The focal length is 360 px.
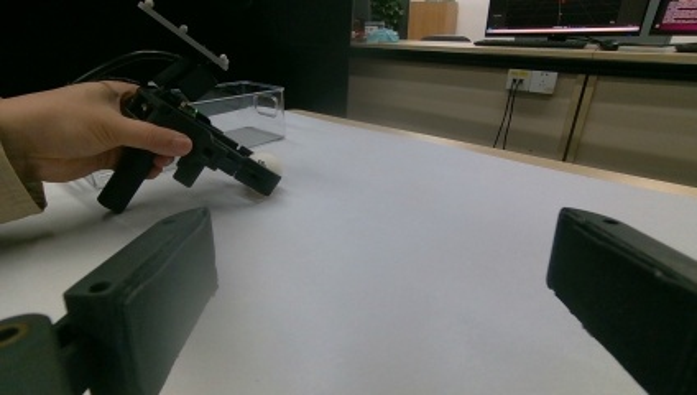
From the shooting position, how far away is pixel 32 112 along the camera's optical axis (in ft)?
0.83

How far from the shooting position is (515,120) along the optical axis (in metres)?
1.45

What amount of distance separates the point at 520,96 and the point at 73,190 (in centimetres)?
147.4

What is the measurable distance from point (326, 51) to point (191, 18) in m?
0.44

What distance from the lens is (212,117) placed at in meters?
0.43

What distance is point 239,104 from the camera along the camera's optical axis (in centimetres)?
45.4

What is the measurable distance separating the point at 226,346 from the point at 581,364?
186 mm

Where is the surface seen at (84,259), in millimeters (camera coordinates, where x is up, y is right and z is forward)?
(-46, -197, 265)

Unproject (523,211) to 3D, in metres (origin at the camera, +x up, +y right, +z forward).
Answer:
(-0.013, 0.160, 0.325)

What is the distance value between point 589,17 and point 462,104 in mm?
614

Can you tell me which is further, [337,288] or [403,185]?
[403,185]

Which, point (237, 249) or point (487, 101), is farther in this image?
point (487, 101)

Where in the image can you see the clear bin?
[239, 111]

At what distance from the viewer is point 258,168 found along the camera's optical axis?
0.33 m

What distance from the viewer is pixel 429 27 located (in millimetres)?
2123

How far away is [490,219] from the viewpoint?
1.023 ft

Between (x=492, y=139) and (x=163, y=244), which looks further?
(x=492, y=139)

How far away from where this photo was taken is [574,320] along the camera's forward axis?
20.7 centimetres
